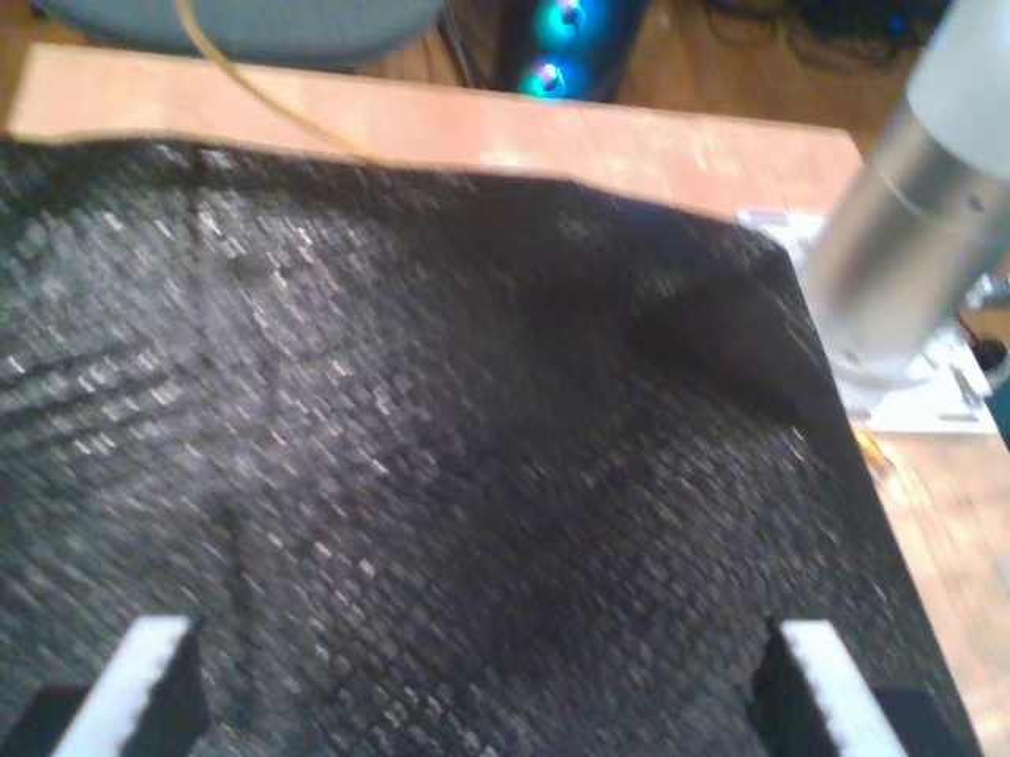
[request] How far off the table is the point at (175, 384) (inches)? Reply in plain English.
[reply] The point at (175, 384) is 3.1 inches above the table.
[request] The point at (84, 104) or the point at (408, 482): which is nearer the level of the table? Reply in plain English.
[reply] Of the point at (84, 104) and the point at (408, 482), the point at (84, 104) is lower.
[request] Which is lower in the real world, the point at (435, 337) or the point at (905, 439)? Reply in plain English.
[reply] Of the point at (435, 337) and the point at (905, 439), the point at (905, 439) is lower.
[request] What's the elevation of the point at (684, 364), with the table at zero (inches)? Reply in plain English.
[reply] Measured up from the table, the point at (684, 364) is at 3.2 inches.
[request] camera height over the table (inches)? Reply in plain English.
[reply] The camera is 16.9 inches above the table.
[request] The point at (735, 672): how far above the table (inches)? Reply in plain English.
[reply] The point at (735, 672) is 3.0 inches above the table.
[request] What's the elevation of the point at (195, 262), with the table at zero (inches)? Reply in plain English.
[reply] The point at (195, 262) is 3.3 inches above the table.
